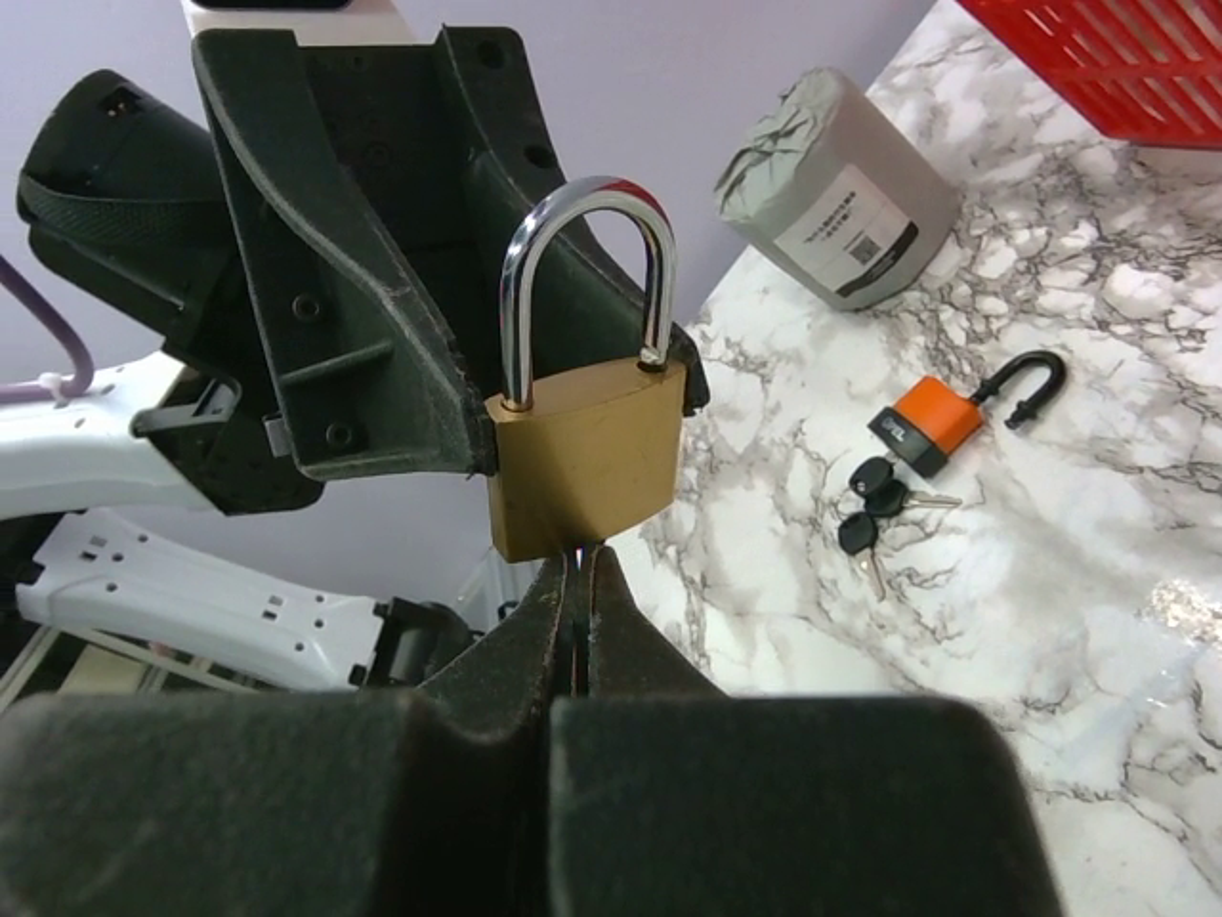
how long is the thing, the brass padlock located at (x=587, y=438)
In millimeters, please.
~61 millimeters
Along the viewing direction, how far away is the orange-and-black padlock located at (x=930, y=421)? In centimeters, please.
~37.3 centimeters
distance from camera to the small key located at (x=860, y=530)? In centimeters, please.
~39.7 centimeters
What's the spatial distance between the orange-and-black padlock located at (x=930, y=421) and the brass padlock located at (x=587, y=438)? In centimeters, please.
~29.7 centimeters
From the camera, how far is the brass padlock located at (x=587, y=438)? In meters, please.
~0.124 meters
